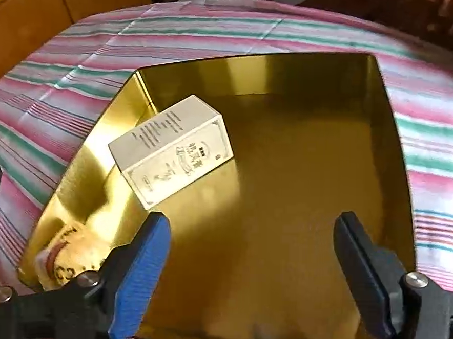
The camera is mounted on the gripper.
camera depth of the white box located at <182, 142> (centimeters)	25.8
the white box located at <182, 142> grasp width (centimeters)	6.9
